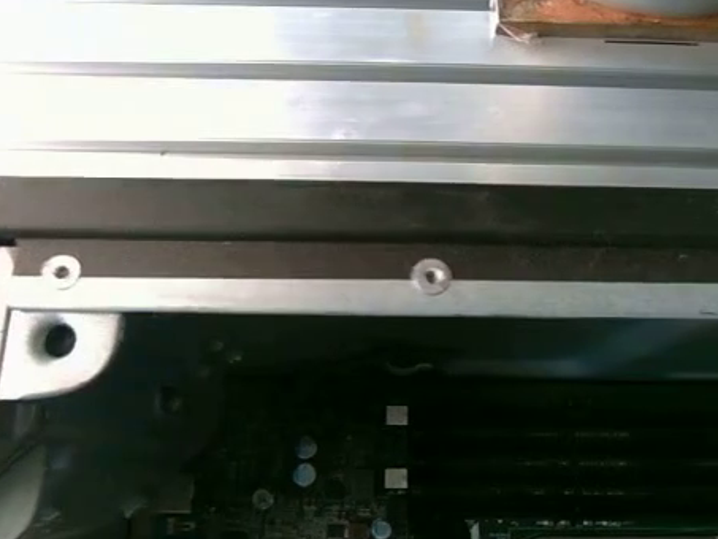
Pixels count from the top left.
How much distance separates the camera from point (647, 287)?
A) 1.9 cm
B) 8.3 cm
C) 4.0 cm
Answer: B) 8.3 cm
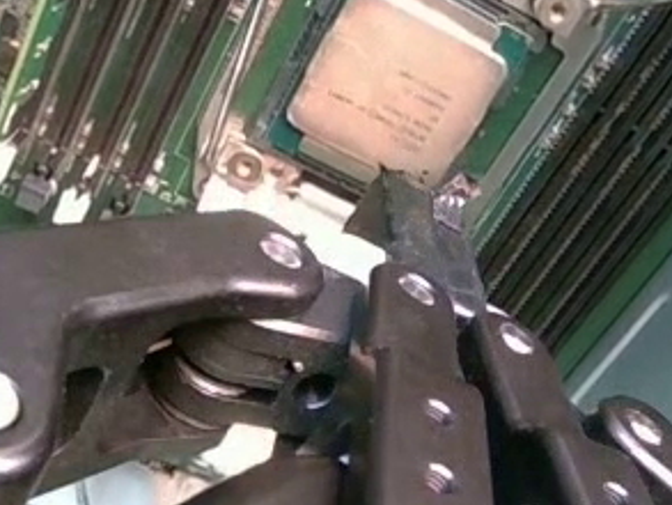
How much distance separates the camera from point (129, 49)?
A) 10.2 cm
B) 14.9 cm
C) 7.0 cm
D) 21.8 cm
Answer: D) 21.8 cm
